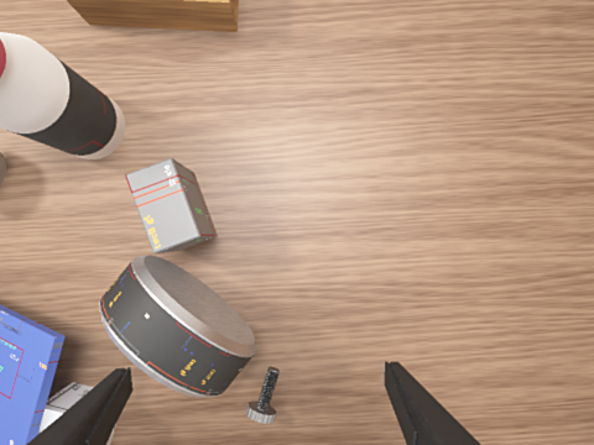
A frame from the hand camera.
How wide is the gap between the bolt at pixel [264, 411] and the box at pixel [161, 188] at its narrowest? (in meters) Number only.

0.09

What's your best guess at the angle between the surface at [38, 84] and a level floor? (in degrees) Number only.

71

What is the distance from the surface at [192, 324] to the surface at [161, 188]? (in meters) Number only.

0.07

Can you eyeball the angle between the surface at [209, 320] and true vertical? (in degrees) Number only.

1

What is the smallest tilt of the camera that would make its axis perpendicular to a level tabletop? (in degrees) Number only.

2

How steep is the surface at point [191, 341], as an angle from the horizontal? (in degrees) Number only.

16

